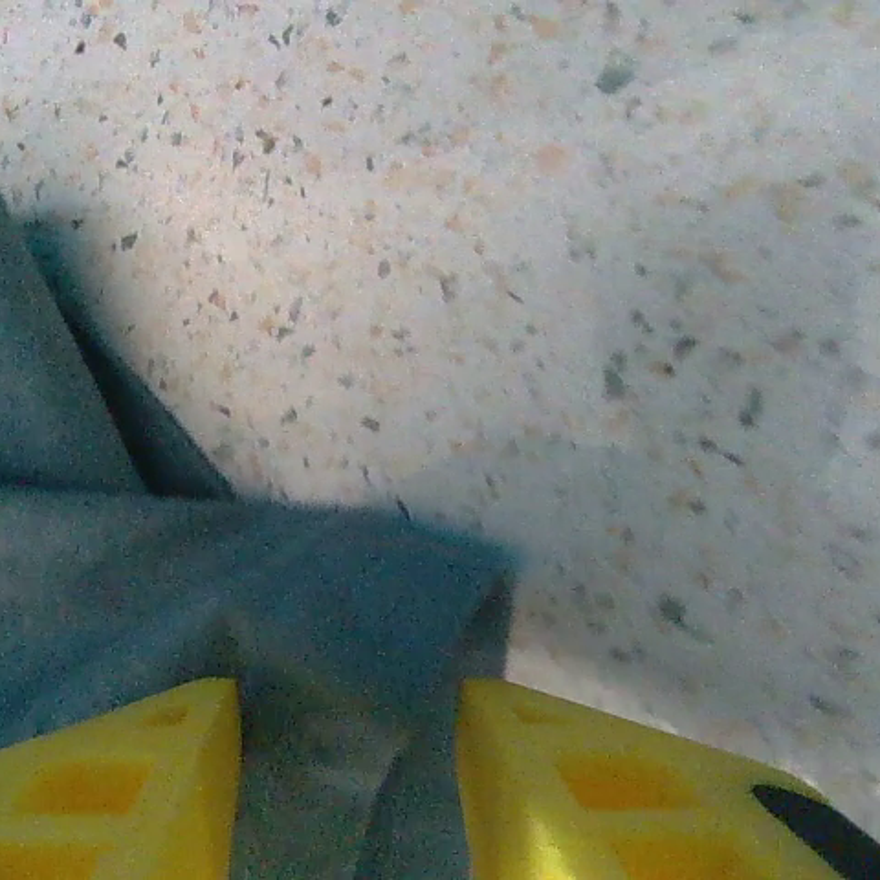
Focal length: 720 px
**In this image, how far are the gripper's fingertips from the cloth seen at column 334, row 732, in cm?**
It's 0.3 cm.

